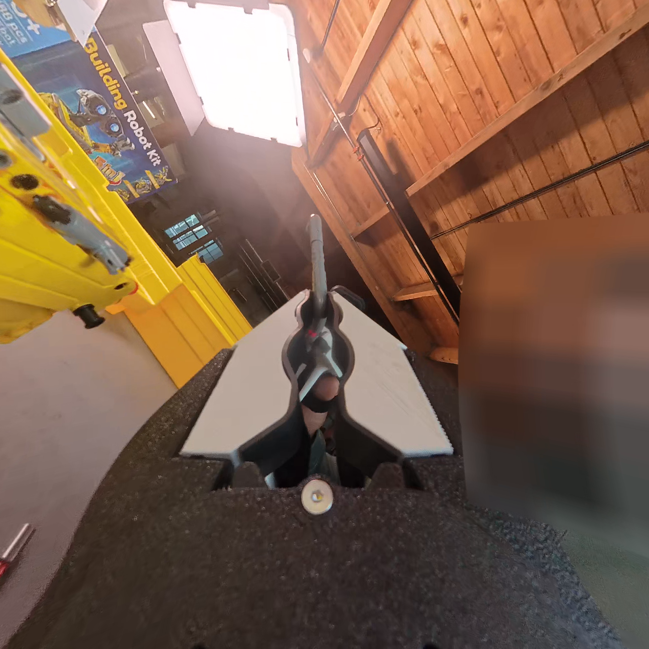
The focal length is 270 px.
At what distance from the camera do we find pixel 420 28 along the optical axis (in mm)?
2226

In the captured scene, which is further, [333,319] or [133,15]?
[133,15]

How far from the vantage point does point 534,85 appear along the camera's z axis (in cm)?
190.9

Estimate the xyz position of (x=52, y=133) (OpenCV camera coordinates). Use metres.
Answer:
(-0.239, -0.168, 0.239)

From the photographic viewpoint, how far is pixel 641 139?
66.44 inches

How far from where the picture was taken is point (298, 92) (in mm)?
513

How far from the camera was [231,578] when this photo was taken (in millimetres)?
42

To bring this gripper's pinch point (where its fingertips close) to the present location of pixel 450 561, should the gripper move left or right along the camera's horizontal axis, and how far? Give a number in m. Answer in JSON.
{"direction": "right", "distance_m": 0.020}

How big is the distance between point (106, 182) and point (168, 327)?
0.305 metres

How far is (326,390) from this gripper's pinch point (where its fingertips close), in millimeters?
96

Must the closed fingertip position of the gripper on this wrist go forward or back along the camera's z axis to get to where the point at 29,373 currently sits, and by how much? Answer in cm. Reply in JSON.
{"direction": "forward", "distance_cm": 2.6}

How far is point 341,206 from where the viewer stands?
4.379 meters

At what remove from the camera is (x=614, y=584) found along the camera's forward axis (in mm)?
167

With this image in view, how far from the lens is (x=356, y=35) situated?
2.661 meters

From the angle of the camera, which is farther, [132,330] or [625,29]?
[625,29]

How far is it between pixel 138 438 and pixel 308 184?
4684mm

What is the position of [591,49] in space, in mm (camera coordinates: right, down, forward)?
(1426, -1471, 1455)

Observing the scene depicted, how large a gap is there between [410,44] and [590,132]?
1.612m

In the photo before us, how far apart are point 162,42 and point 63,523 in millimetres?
756

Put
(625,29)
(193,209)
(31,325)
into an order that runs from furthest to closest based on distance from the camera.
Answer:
(193,209) > (625,29) > (31,325)

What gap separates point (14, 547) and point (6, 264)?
0.369 ft

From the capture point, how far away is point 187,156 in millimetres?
4566

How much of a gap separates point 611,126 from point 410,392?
2784 millimetres

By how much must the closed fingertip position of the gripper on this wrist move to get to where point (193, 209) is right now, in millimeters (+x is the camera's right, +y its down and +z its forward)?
(-2391, -2085, 4830)

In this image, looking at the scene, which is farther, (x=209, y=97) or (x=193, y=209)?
(x=193, y=209)

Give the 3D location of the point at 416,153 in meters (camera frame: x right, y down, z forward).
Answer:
(0.990, -1.834, 2.916)

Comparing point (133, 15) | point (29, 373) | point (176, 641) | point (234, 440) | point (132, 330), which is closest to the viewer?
point (176, 641)
